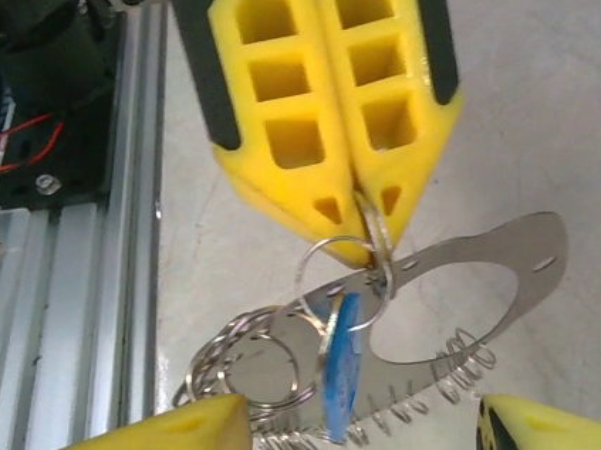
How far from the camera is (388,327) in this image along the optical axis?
30.3 cm

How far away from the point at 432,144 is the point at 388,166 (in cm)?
1.0

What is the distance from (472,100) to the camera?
0.386m

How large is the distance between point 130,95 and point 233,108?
1.091ft

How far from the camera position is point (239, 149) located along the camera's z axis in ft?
0.352

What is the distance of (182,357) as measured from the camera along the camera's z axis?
1.002 feet

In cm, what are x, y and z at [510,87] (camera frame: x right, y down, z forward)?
(15.2, -10.0, 38.9)

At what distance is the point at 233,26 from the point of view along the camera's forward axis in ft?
0.338

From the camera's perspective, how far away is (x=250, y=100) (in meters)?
0.105

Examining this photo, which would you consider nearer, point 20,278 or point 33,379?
point 33,379

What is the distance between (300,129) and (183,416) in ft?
0.183

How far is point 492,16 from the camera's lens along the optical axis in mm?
433

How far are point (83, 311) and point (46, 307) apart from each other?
0.080 feet

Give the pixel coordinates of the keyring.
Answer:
(517, 256)

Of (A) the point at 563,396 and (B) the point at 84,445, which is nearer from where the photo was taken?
(B) the point at 84,445

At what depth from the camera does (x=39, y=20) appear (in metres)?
0.324

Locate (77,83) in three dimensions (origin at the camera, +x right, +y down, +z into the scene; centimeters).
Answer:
(-14.6, -9.4, 38.1)

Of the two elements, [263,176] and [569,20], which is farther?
[569,20]
